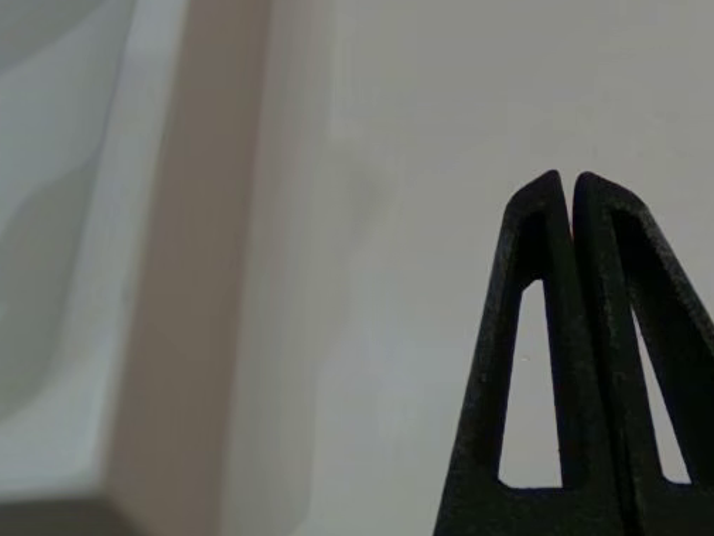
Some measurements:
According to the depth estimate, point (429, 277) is 27 centimetres from the camera.
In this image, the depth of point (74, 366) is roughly 21 centimetres.
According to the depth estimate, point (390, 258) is 28 centimetres from the camera.
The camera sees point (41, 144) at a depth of 36 centimetres.
